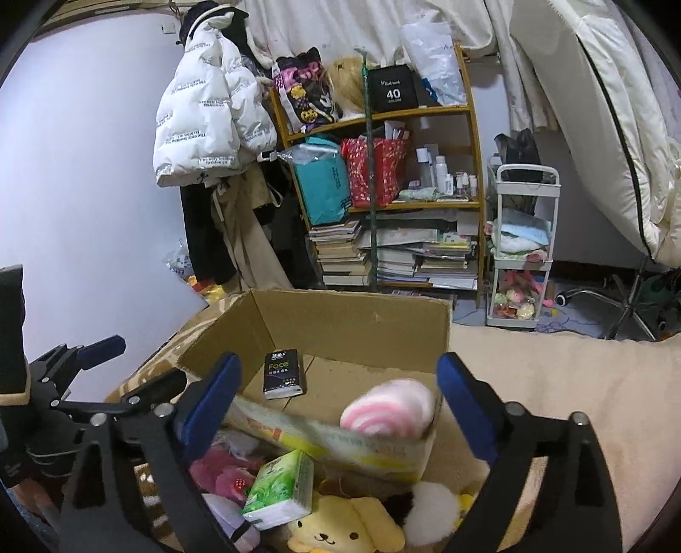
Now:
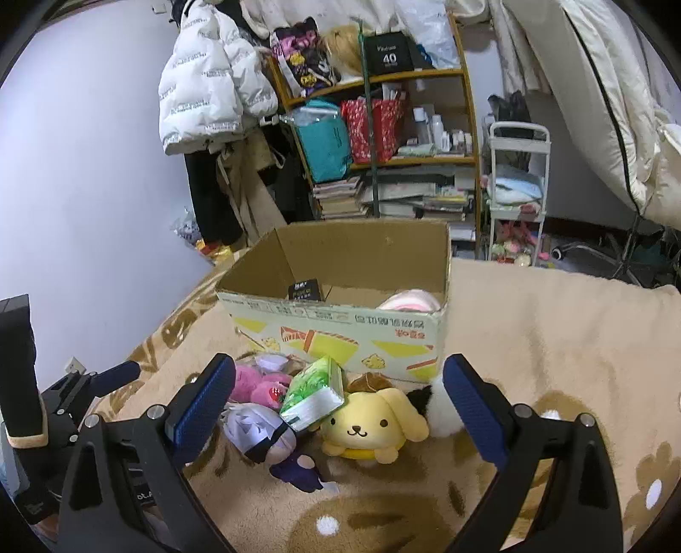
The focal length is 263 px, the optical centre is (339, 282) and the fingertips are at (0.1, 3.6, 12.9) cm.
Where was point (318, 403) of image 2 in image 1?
[281, 512]
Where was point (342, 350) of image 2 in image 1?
[314, 450]
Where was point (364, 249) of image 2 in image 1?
[350, 324]
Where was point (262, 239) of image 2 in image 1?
[236, 302]
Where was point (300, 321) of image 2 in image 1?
[265, 419]
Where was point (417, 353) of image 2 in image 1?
[397, 466]
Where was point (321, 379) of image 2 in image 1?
[285, 488]
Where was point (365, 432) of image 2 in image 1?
[333, 541]
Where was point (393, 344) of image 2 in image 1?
[370, 457]
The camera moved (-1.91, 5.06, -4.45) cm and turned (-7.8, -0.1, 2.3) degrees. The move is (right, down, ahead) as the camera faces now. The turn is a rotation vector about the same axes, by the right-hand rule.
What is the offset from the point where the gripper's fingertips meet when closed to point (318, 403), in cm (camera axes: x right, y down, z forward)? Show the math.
Match in image 1: (281, 512)
Lens distortion: too large to triangulate
Estimated depth ≈ 20.2 cm
Right of the camera ≈ -1.8 cm
Down from the camera ≈ 10.1 cm
From the fingertips = (right, down, depth) − fingertips = (-1.8, 10.1, 20.2) − (0.1, 3.6, 12.9) = (-1.9, 6.5, 7.3) cm
Would closing now pinch that exact spot? no
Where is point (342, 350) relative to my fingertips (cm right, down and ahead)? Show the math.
Match in image 1: (314, 450)
Lens distortion: too large to triangulate
Estimated depth ≈ 25.7 cm
Right of the camera ≈ 0.3 cm
Down from the camera ≈ 6.8 cm
From the fingertips = (right, down, depth) − fingertips = (0.3, 6.8, 25.7) − (0.1, 3.6, 12.9) = (0.2, 3.2, 12.8) cm
Would closing now pinch that exact spot? no
